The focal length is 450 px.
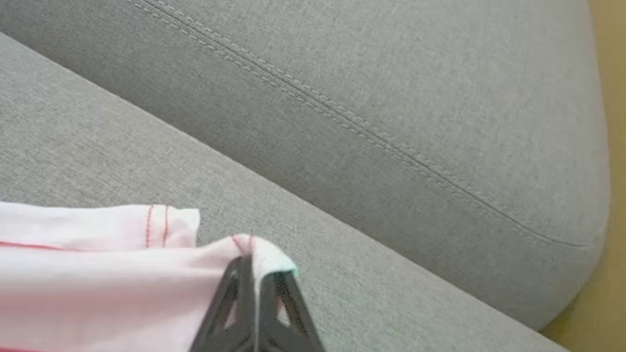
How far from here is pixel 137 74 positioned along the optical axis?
0.996 ft

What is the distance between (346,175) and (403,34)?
0.120 meters

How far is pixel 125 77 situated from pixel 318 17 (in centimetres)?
14.1

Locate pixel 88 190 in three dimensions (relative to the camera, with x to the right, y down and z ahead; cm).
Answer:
(-8.6, 0.5, 16.5)

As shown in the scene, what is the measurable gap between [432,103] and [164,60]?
18.6 cm

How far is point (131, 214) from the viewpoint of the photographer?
159 millimetres

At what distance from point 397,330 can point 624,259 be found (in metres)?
0.300

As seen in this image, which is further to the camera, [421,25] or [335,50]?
[421,25]

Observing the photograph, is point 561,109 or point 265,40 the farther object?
point 561,109

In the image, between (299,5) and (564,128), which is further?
(564,128)

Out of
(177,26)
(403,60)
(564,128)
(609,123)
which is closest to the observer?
(177,26)

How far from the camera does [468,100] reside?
1.158ft

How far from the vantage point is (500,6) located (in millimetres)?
462

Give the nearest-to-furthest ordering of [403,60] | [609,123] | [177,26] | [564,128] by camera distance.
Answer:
[177,26] → [403,60] → [564,128] → [609,123]

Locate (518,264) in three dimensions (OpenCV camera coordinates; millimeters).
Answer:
(146, 65, 340)

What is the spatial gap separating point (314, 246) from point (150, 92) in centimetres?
17.5

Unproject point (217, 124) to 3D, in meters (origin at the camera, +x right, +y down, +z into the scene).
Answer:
(-0.065, -0.035, 0.309)

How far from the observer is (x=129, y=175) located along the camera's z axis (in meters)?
0.178

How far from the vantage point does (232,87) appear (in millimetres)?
306

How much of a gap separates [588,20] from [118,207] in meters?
0.641

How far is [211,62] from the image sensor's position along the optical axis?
0.997 feet

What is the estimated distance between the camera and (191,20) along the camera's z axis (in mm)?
304

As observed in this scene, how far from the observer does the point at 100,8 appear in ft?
0.974
